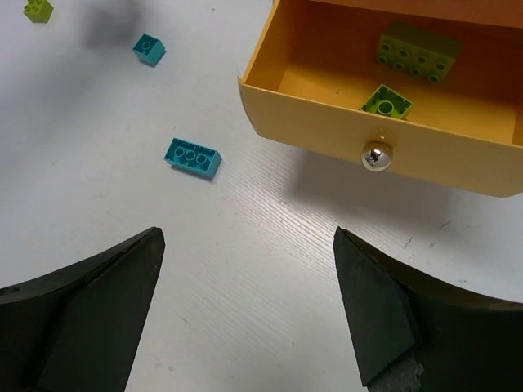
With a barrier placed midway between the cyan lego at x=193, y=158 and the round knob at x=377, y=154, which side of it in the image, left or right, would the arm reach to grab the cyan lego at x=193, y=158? left
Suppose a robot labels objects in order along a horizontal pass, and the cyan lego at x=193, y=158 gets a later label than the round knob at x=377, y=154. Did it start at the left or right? right
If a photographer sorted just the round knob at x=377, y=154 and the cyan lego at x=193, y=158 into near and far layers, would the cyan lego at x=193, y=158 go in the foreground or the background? the background
